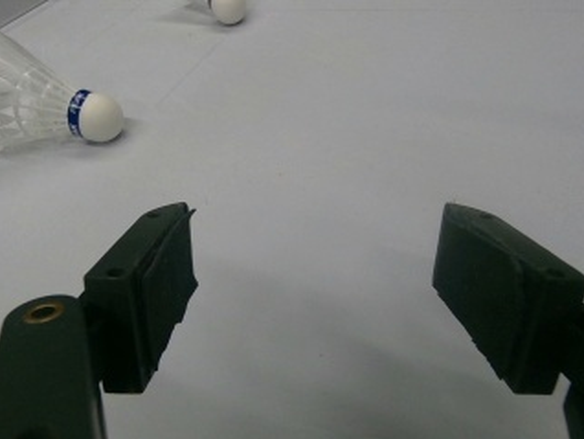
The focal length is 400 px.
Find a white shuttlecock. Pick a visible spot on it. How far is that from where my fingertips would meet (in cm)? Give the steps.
Where the fingertips would meet: pixel (313, 243), depth ≈ 11.2 cm
White shuttlecock: pixel (13, 105), depth ≈ 20.1 cm
Ahead = object depth − fingertip depth = 20.1 − 11.2 = 8.9 cm
Right of the fingertips ≈ -14.5 cm
Down from the fingertips ≈ -6.5 cm
Total distance = √(ahead² + right² + down²) = √(8.9² + (-14.5)² + (-6.5)²) = 18.2 cm
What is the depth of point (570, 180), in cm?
15.5
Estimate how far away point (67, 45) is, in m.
0.328
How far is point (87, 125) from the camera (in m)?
0.207
